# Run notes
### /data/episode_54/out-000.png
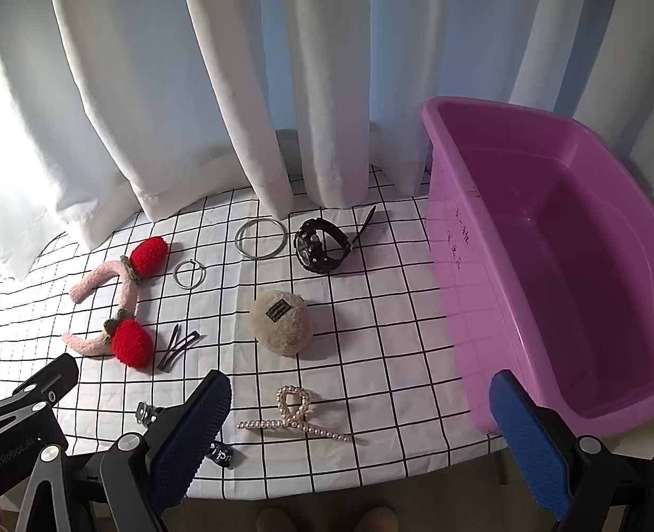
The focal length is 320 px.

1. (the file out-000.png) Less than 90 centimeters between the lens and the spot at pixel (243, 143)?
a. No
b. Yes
b
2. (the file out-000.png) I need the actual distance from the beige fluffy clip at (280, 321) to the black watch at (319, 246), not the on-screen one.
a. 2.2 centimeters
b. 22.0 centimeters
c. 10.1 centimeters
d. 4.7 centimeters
c
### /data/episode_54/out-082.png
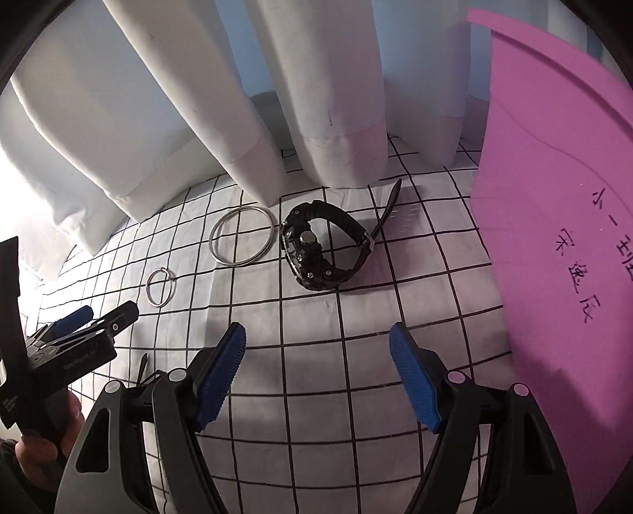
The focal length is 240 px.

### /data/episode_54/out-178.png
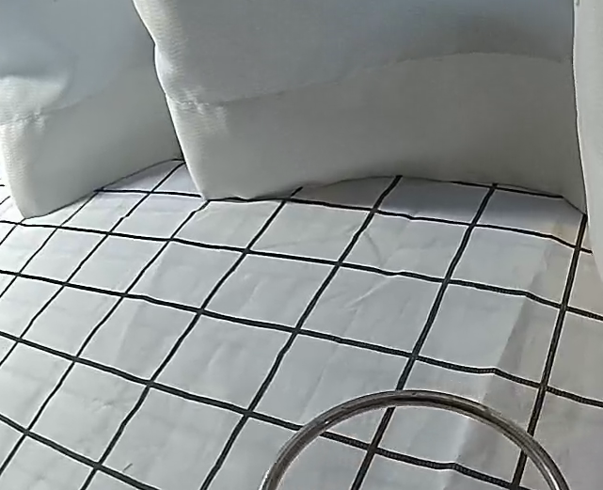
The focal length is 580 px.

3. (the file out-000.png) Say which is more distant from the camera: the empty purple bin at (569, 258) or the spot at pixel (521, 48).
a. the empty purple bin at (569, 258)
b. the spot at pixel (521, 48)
a
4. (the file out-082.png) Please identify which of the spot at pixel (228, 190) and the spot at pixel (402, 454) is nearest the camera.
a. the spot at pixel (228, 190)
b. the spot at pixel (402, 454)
b
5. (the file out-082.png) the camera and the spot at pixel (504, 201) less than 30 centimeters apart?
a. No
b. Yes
b
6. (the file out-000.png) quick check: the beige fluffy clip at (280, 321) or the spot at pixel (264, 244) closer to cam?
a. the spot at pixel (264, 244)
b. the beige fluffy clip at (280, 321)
b
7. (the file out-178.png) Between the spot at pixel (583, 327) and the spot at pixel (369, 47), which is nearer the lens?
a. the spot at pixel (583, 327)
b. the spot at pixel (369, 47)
a
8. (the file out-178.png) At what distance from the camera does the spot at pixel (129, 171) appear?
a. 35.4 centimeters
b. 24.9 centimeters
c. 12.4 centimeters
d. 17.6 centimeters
a
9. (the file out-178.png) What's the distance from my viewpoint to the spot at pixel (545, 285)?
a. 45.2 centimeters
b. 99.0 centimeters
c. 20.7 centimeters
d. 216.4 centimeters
c
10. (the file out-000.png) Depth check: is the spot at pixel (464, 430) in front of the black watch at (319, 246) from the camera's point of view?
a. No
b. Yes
b
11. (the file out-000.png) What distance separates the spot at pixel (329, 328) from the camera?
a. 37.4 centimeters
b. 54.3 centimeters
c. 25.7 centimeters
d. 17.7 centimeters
a
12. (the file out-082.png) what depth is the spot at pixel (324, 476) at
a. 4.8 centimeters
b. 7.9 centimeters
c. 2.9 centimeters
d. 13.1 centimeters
d
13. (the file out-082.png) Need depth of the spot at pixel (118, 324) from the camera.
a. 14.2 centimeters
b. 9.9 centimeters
a
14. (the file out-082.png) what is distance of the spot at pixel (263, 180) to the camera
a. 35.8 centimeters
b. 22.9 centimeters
b
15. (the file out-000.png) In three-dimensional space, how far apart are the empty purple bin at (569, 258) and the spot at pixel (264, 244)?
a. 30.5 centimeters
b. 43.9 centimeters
b
